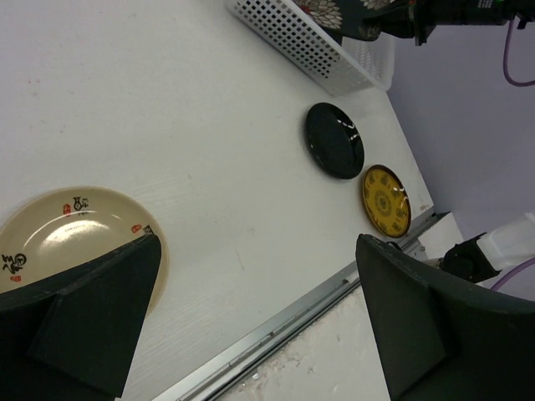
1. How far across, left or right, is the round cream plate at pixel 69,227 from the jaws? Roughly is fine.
About 19cm left, I think.
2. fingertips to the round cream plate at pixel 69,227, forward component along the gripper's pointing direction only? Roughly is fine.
Approx. 10cm.
